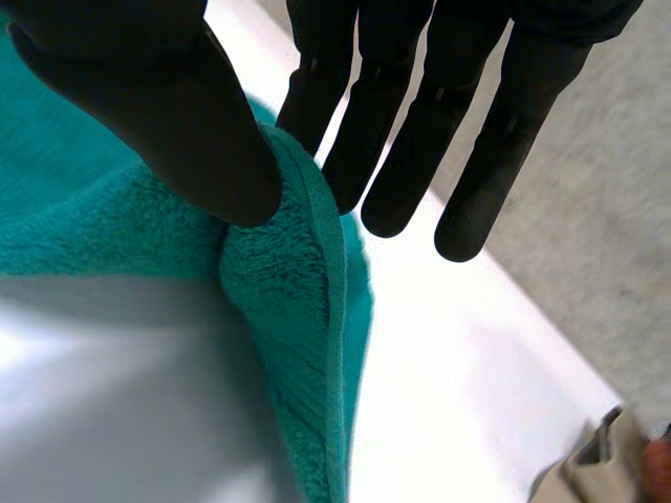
How far off is point (427, 256) from whoever took this picture (inches)? Tell me briefly.
Estimated at 18.7 in.

In three-dimensional space, how far apart are point (655, 357) and point (159, 315) (inches)? Tell me briefly.
The distance is about 25.8 in.

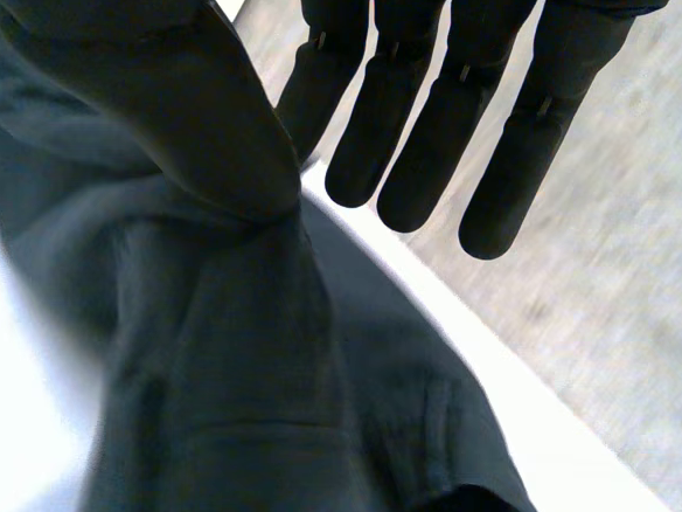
How far off is point (675, 151) from whoever took this picture (inches)? Tell me briefly.
Estimated at 21.3 in.

In three-dimensional space, how far apart are point (543, 372) and point (675, 151) (inches)? Tell me briefly.
The distance is about 12.7 in.

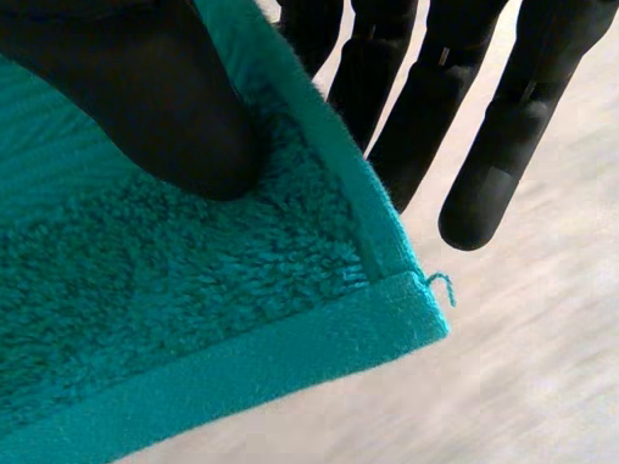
How far off is point (304, 418) from whoever took this picture (inches)? Tell me briefly.
Estimated at 21.4 in.

In three-dimensional space, how far apart are point (606, 149) and point (602, 160) (inches)? Tell me briefly.
The distance is about 0.7 in.

